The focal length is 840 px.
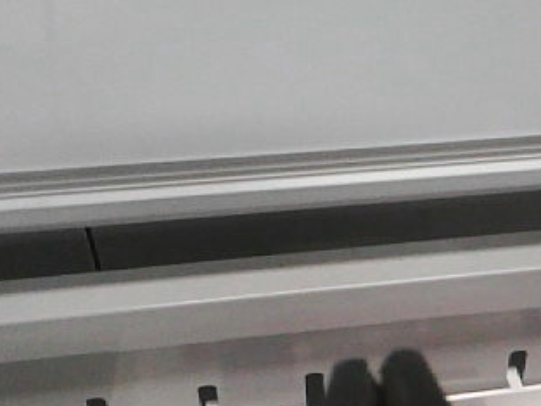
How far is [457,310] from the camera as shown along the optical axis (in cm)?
29.4

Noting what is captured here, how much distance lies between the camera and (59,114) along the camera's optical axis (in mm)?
242

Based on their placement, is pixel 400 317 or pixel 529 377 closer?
pixel 400 317

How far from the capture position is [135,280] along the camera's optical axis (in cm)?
28.8

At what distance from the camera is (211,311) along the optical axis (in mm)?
289

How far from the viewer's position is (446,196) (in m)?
0.259

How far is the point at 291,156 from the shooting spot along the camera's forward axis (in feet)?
0.834

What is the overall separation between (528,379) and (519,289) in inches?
2.60

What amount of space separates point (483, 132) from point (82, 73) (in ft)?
0.380

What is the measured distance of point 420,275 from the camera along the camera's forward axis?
0.937 ft

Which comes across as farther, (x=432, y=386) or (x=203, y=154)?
(x=203, y=154)

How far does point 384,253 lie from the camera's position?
29.0cm

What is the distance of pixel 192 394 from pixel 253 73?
14.5 cm

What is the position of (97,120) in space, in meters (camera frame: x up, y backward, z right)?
(0.023, -0.244, -0.047)

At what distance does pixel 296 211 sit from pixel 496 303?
8.1 centimetres

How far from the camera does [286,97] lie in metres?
0.241

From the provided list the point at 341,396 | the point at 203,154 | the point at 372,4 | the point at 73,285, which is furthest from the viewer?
the point at 73,285

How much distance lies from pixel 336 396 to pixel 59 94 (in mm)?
162

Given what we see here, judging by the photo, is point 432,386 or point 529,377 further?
point 529,377

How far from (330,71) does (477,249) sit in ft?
0.308

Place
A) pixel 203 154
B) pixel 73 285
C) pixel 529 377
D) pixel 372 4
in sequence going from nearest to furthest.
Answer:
pixel 372 4 → pixel 203 154 → pixel 73 285 → pixel 529 377

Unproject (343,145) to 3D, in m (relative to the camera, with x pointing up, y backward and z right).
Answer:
(0.017, -0.253, 0.022)

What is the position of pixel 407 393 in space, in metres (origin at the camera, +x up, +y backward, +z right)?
(-0.022, -0.098, 0.016)
